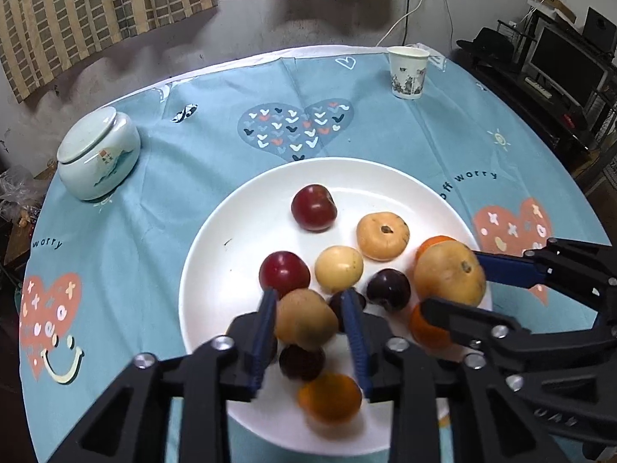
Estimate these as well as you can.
(1) Is the width of the small round brown fruit located at (305, 320) above 0.6 inches?
Solution: yep
(2) Depth reading at the white round plate located at (232, 229) (inches)? Roughly is fine. Digits only.
Solution: 9
